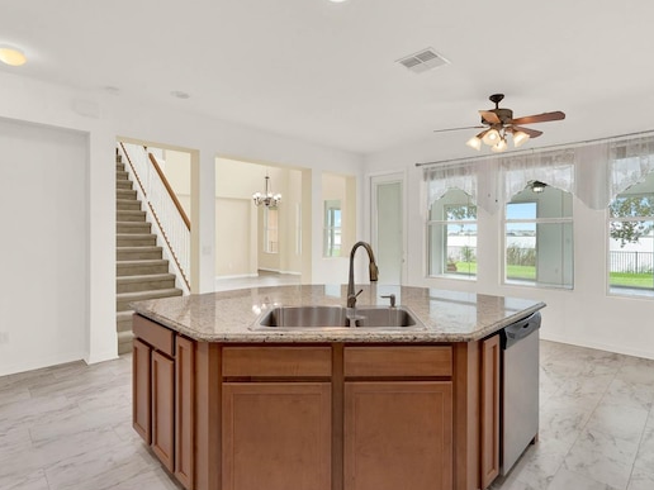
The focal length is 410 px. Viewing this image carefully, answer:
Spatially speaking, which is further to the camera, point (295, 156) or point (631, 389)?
point (295, 156)

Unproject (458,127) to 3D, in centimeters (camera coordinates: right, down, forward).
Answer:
(167, -150, 509)

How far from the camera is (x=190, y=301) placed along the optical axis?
8.16ft

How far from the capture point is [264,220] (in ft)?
38.1

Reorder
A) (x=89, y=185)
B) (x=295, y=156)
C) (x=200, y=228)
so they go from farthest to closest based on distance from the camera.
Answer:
1. (x=295, y=156)
2. (x=200, y=228)
3. (x=89, y=185)

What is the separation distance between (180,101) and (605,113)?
4.53 meters

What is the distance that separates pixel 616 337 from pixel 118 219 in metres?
6.58

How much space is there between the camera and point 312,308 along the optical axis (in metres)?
2.39

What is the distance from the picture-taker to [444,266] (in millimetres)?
5961

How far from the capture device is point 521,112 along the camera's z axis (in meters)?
4.39

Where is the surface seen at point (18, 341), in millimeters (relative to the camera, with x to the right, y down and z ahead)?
(-2798, 873, 3845)

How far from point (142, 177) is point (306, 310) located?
5.39 meters

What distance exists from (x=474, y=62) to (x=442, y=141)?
2571mm

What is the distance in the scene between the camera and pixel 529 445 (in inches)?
94.3

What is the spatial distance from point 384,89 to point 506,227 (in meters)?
2.59

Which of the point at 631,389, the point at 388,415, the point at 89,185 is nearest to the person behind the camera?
the point at 388,415

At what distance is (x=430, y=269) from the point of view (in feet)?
20.0

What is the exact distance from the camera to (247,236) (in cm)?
1143

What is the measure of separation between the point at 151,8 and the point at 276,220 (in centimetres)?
910

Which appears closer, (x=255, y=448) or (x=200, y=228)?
(x=255, y=448)

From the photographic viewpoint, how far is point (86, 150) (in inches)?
161

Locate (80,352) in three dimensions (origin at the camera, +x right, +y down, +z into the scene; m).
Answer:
(-2.43, 1.06, 4.16)

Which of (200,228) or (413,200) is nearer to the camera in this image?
(200,228)
